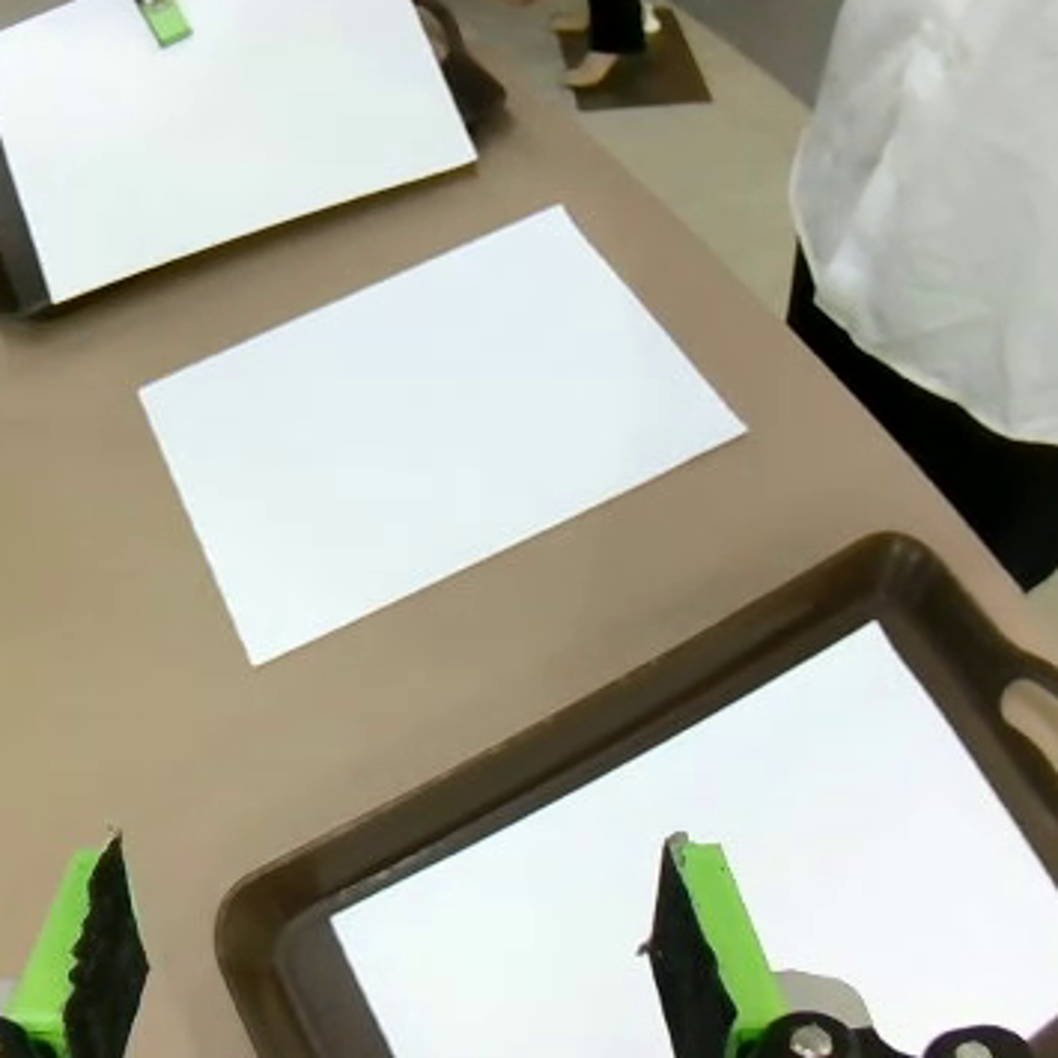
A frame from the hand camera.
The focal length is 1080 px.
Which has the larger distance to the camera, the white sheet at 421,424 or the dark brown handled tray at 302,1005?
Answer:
The white sheet, it's more distant.
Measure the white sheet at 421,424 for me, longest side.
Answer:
About 11.5 in.
